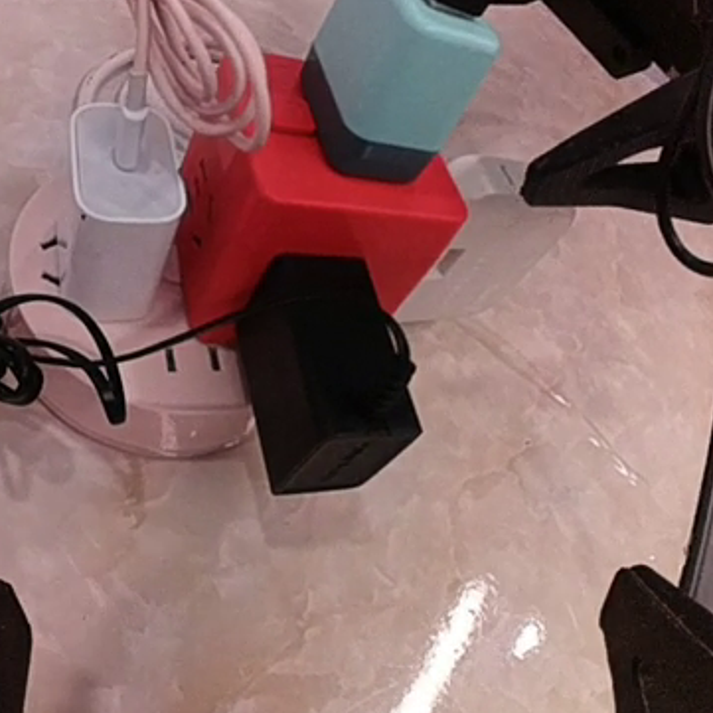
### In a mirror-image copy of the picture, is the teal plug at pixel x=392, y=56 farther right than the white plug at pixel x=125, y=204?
No

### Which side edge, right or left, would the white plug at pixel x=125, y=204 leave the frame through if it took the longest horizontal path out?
Right

